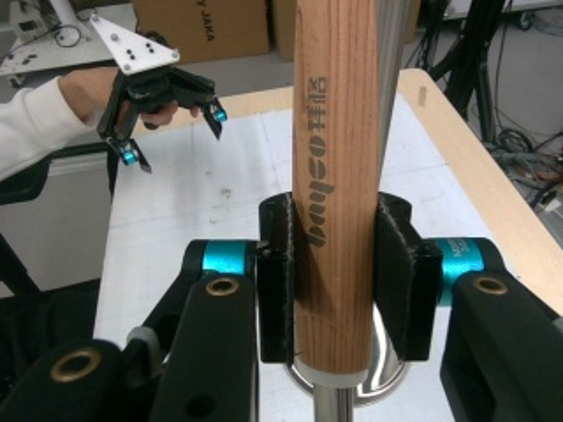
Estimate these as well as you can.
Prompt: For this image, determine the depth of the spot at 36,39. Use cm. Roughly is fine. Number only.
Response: 213

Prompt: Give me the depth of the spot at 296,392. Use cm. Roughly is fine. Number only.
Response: 39

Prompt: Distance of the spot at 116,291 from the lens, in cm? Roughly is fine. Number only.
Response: 48

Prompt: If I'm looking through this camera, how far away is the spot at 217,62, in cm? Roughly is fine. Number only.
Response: 201

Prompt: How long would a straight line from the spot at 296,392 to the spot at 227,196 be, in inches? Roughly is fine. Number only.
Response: 11

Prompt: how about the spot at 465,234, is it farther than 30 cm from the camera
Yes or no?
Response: yes

